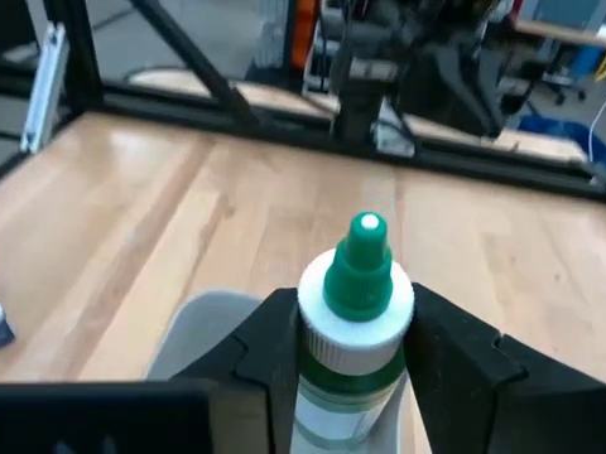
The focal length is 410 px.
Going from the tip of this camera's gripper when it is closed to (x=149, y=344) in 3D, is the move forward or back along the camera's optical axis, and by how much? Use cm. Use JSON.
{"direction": "forward", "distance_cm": 19.8}

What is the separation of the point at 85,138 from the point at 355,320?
0.52 meters

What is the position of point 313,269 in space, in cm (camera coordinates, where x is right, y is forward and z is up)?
(0.3, 9.5, -1.0)

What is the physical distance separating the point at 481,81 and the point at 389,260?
10.35 inches

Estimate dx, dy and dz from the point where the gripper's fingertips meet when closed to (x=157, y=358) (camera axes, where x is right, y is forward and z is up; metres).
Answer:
(-0.089, 0.107, -0.050)

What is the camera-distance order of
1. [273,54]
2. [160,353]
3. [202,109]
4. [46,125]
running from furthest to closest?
[273,54] > [202,109] > [46,125] > [160,353]

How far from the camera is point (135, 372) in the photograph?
29.0 cm

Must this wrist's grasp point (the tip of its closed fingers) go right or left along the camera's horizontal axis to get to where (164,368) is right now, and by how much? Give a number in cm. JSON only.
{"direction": "left", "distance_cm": 8.8}

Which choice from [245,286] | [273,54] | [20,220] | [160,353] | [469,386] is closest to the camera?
[469,386]

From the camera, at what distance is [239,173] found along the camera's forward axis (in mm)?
489

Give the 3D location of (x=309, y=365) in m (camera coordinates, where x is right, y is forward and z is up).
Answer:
(0.002, 0.097, -0.033)

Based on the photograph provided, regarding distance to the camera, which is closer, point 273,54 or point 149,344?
point 149,344

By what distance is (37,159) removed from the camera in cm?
46.1

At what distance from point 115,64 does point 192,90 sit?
238.1 centimetres

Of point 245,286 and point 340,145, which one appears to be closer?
point 245,286

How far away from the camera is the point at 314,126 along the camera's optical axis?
56.6 centimetres

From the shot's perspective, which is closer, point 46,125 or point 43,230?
point 43,230

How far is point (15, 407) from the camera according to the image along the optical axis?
3.6 cm

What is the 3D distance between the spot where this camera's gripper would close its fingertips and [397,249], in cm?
32.4

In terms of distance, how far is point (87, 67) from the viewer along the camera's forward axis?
519 millimetres

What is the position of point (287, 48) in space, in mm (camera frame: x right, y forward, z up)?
(-90, 2371, 1030)

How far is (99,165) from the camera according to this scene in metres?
0.47

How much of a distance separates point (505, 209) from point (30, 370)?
50.3 cm

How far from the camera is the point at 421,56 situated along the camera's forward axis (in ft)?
1.00

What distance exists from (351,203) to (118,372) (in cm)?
29.1

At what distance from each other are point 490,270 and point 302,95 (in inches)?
16.18

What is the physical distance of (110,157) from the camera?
1.578ft
